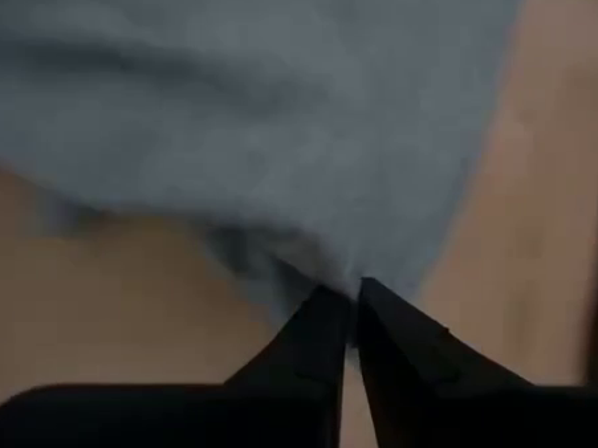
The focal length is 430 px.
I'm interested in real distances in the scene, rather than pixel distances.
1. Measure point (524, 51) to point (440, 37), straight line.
0.066 metres
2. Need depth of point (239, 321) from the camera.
0.147 metres
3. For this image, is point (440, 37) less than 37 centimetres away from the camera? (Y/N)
Y
